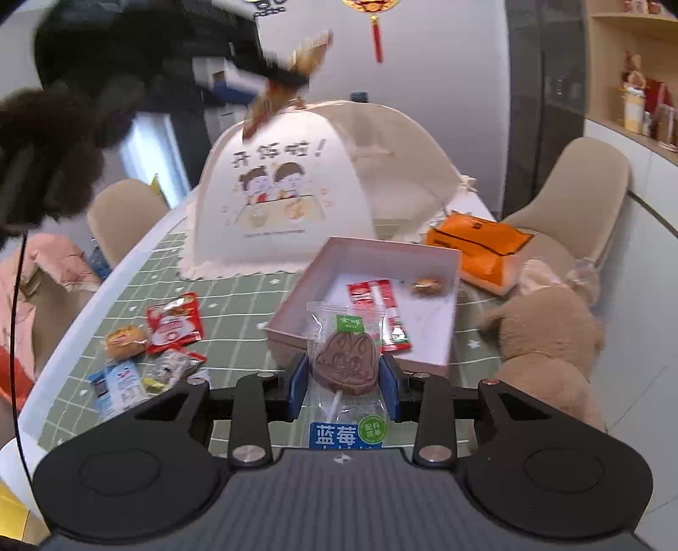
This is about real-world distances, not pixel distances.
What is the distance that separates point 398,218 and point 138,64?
20.86 inches

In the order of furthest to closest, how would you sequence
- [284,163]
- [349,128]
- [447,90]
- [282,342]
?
[447,90] → [349,128] → [284,163] → [282,342]

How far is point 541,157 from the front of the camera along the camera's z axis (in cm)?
133.5

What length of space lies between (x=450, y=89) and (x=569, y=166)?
1.024 meters

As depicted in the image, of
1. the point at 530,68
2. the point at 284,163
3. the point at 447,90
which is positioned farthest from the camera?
the point at 447,90

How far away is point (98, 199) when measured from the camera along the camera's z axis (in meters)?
0.899

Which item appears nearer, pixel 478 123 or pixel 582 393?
pixel 582 393

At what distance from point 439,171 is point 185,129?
136.47 inches

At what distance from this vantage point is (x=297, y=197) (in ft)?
1.693

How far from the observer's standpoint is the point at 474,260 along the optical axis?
0.417m

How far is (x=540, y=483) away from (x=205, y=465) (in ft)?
0.205

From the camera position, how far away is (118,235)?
957mm

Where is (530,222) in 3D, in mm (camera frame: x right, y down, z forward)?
(787, -265, 1136)

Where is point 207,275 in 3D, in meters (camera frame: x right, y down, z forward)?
(-0.246, -0.019, 0.545)

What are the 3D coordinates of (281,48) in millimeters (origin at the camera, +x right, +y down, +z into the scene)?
(-363, -1425, 1488)

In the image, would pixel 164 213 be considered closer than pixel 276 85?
No

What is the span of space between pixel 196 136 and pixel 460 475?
413.9 centimetres

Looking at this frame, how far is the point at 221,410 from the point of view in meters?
0.084

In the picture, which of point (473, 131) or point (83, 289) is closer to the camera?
point (83, 289)

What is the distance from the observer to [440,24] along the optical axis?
131.2 centimetres

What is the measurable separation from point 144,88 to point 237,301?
0.382 metres

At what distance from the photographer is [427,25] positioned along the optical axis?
4.357ft

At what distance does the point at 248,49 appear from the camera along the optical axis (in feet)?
0.440
